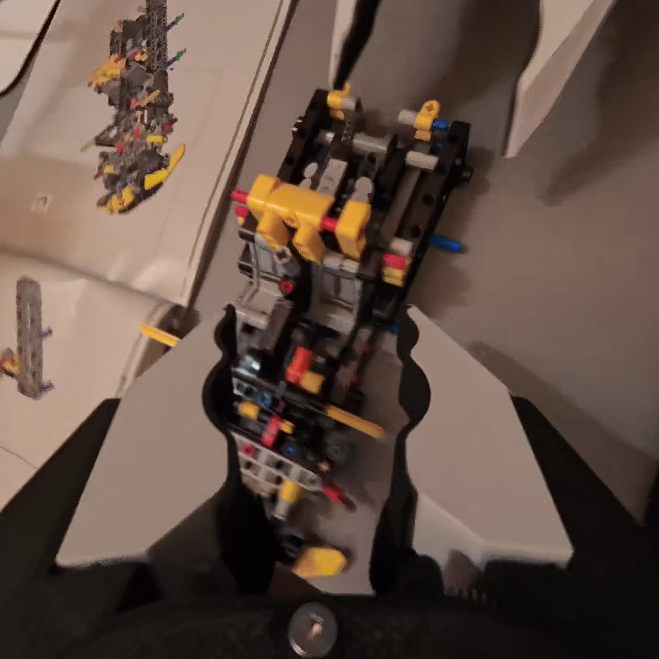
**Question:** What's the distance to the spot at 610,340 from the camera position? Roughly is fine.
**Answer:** 18 centimeters

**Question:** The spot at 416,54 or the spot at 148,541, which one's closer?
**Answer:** the spot at 148,541

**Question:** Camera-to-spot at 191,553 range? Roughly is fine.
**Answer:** 6 centimeters

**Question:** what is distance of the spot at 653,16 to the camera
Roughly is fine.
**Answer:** 21 centimeters

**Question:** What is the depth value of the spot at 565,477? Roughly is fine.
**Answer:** 7 centimeters

